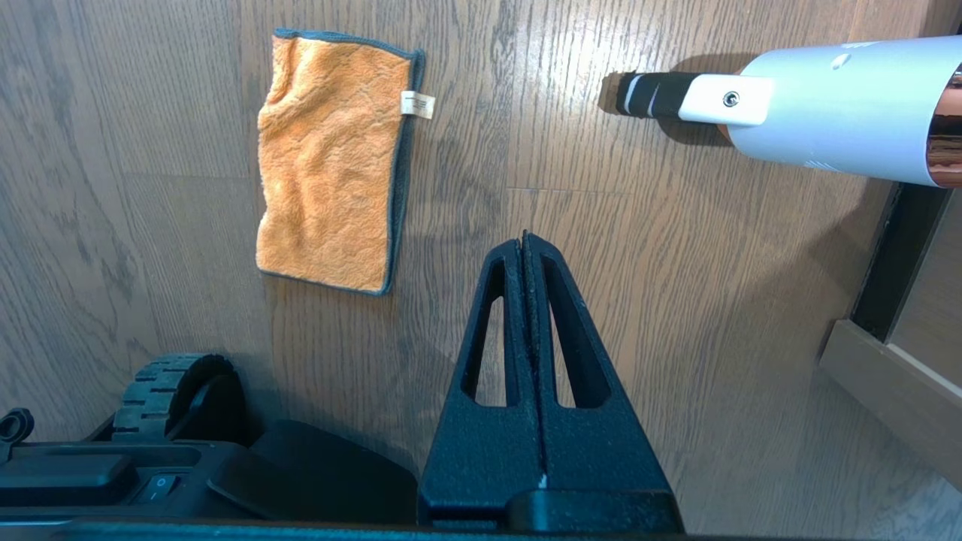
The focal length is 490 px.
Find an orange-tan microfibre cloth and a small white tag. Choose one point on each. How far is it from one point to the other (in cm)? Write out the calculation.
Orange-tan microfibre cloth: pixel (335, 128), depth ≈ 44.5 cm
Small white tag: pixel (415, 102), depth ≈ 43.5 cm
Offset across the image ≈ 7.8 cm
Depth offset = 44.5 − 43.5 = 1.0 cm
Straight-line distance = √(offset across the image² + depth offset²) = √(7.8² + 1.0²) = 7.9 cm
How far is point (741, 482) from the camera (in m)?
0.604
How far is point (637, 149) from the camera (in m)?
0.456
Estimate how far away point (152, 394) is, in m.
0.444
